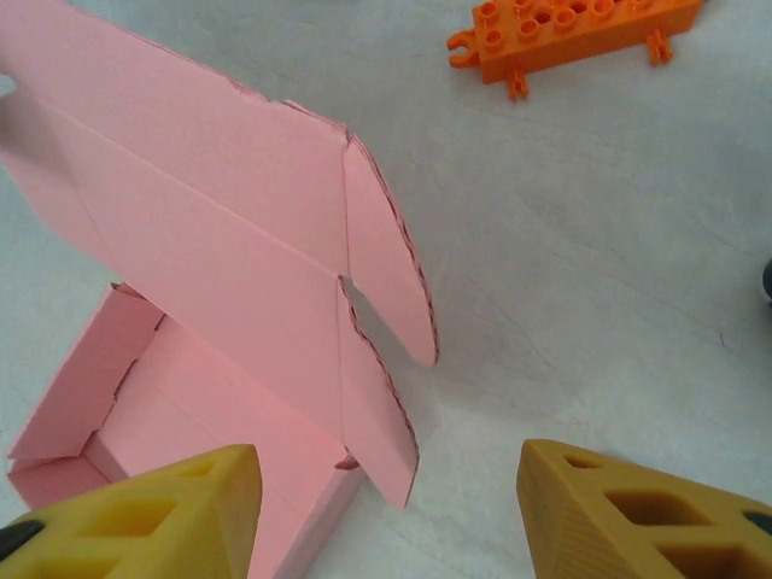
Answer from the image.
If this image were projected onto a see-through screen, is the plain pink thin-cardboard paper box @ x=234, y=205 on the right or left for viewers behind the screen? Answer: right
Would the small orange studded toy plate @ x=519, y=36 get closer to the centre if the camera's view shifted left? Answer: no
